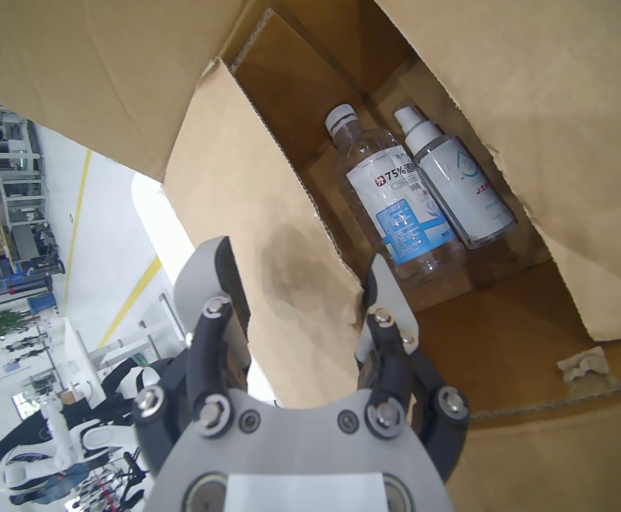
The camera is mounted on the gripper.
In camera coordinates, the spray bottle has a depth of 17.8 centimeters.
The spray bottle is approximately 4.2 centimeters in width.
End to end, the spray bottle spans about 13.8 centimeters.
